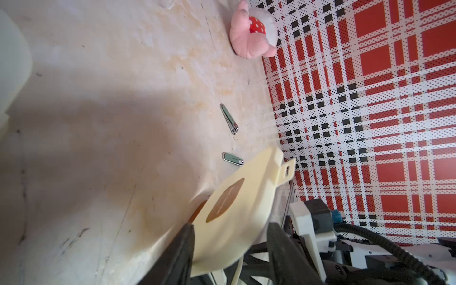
Depth of the small clipper at (x=230, y=121) from the viewer?
[A] 15.7 cm
[B] 4.7 cm
[C] 8.6 cm
[D] 28.7 cm
-> D
